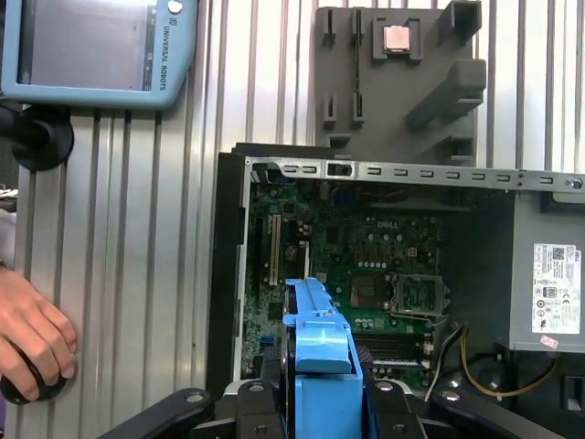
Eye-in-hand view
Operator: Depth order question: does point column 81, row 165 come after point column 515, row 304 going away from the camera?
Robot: Yep
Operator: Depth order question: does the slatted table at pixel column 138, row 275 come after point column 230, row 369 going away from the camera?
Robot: Yep
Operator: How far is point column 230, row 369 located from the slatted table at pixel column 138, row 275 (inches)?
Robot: The segment joining point column 230, row 369 and the slatted table at pixel column 138, row 275 has a length of 9.2 in.
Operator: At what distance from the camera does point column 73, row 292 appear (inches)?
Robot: The range from the camera to point column 73, row 292 is 18.3 in.
